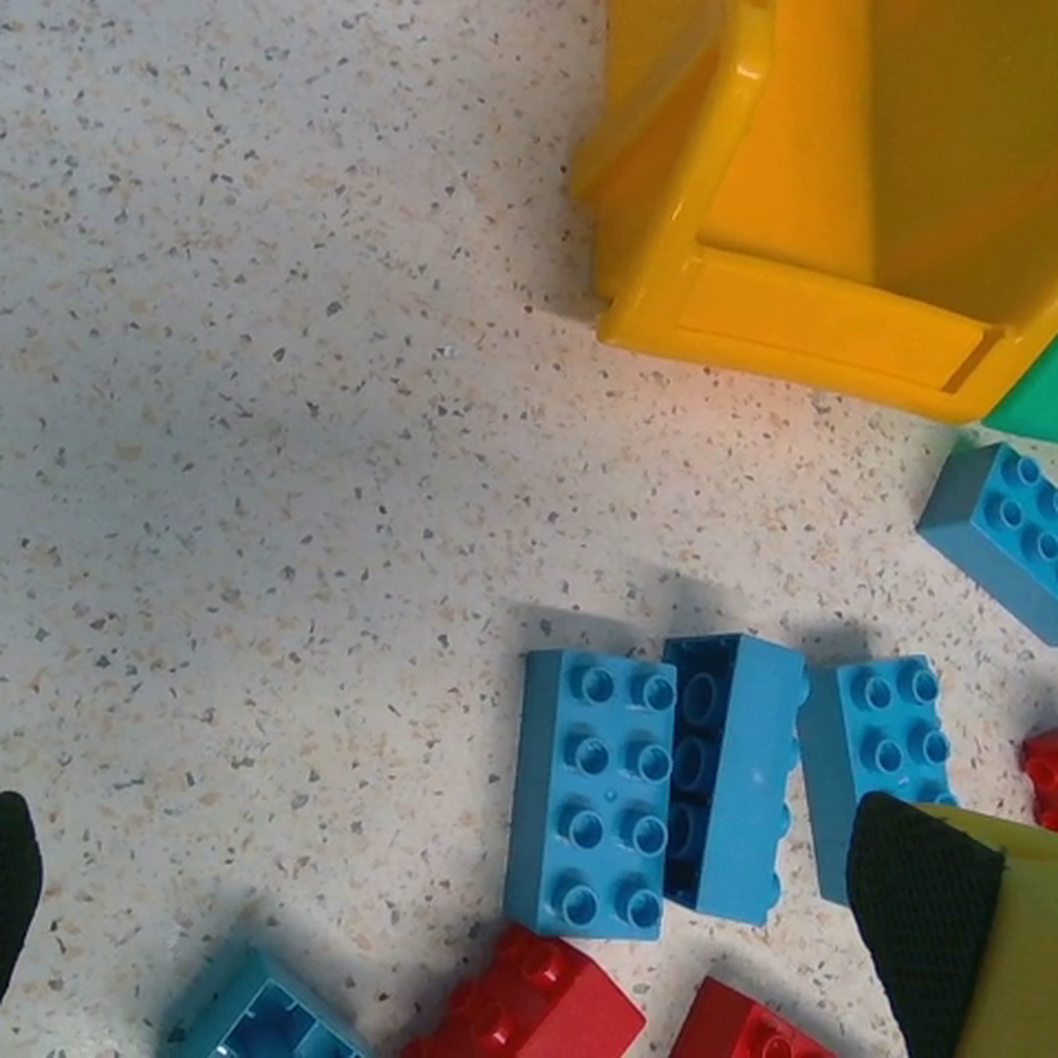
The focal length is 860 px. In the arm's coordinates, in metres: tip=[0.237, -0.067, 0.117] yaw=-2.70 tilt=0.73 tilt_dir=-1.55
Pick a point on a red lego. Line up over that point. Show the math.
Red lego: at (543, 1003)
Spot straight below the gripper: (280, 762)
Offset right in the image ≈ 0.051 m
Offset up in the image ≈ -0.046 m
Image right, in the arm's axes = (cos(yaw), sin(yaw)) = (cos(-2.70), sin(-2.70)) = (-0.904, -0.427)
Image up, in the arm's axes = (-sin(yaw), cos(yaw)) = (0.427, -0.904)
Move = offset right × image right + offset up × image up = 0.051 × (-0.904, -0.427) + (-0.046) × (0.427, -0.904) = (-0.066, 0.020) m
New position = tip + move = (0.237, -0.067) + (-0.066, 0.020) = (0.171, -0.047) m
Length of the move = √((-0.066)² + 0.020²) = 0.069 m
Already lined up (within 0.02 m)? 0.069 ≥ 0.02, so no
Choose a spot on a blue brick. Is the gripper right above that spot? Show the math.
Blue brick: at (1017, 534)
Spot straight below the gripper: (280, 762)
Offset right in the image ≈ 0.211 m
Offset up in the image ≈ 0.063 m
Image right, in the arm's axes = (cos(yaw), sin(yaw)) = (cos(-2.70), sin(-2.70)) = (-0.904, -0.427)
Image up, in the arm's axes = (-sin(yaw), cos(yaw)) = (0.427, -0.904)
Move = offset right × image right + offset up × image up = 0.211 × (-0.904, -0.427) + 0.063 × (0.427, -0.904) = (-0.164, -0.147) m
New position = tip + move = (0.237, -0.067) + (-0.164, -0.147) = (0.073, -0.214) m
Length of the move = √((-0.164)² + (-0.147)²) = 0.220 m
Lined up (within 0.02 m)? 0.220 ≥ 0.02, so no
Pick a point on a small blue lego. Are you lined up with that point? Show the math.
Small blue lego: at (869, 728)
Spot straight below the gripper: (280, 762)
Offset right in the image ≈ 0.151 m
Offset up in the image ≈ 0.007 m
Image right, in the arm's axes = (cos(yaw), sin(yaw)) = (cos(-2.70), sin(-2.70)) = (-0.904, -0.427)
Image up, in the arm's axes = (-sin(yaw), cos(yaw)) = (0.427, -0.904)
Move = offset right × image right + offset up × image up = 0.151 × (-0.904, -0.427) + 0.007 × (0.427, -0.904) = (-0.134, -0.071) m
New position = tip + move = (0.237, -0.067) + (-0.134, -0.071) = (0.103, -0.138) m
Length of the move = √((-0.134)² + (-0.071)²) = 0.152 m
Lined up (within 0.02 m)? 0.152 ≥ 0.02, so no
